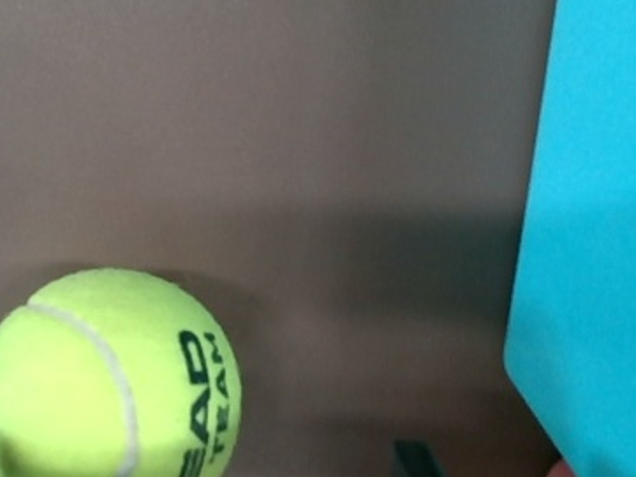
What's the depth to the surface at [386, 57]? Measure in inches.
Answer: About 7.4 inches
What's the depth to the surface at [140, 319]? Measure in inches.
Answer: About 6.2 inches
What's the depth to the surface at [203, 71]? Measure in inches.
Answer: About 7.2 inches
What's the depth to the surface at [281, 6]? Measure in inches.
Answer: About 7.1 inches
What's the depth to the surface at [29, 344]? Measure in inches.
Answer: About 6.0 inches
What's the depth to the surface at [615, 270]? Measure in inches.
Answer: About 6.1 inches
